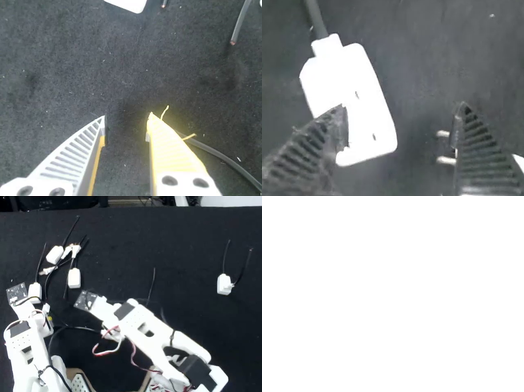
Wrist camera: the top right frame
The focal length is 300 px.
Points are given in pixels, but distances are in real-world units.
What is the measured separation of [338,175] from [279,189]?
0.250 ft

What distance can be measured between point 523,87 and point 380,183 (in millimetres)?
87

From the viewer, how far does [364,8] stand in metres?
0.128

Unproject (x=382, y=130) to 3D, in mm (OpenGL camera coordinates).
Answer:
(-5, -16, -149)

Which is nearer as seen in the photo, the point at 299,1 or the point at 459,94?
the point at 299,1

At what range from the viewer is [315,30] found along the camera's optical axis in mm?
130

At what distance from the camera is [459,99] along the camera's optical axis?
0.492 feet

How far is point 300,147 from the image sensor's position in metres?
0.100

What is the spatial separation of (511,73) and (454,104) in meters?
0.030

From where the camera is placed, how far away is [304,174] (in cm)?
9.3

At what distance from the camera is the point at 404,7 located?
0.130m

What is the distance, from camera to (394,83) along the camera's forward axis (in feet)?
0.471

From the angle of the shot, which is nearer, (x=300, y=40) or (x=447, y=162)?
(x=300, y=40)

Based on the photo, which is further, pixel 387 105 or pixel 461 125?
pixel 387 105

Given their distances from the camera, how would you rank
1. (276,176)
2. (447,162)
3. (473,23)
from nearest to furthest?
(276,176) → (473,23) → (447,162)

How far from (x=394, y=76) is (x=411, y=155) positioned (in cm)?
4.4

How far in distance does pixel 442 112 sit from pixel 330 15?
71mm

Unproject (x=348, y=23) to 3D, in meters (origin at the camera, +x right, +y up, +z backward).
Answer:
(-0.020, 0.033, -0.130)

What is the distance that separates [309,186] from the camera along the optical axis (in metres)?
0.089

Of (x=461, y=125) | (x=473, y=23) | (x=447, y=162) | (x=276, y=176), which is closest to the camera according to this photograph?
(x=276, y=176)

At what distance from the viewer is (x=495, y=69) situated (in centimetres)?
14.6

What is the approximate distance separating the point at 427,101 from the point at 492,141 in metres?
0.048

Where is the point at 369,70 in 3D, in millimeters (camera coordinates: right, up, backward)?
(-11, 13, -138)
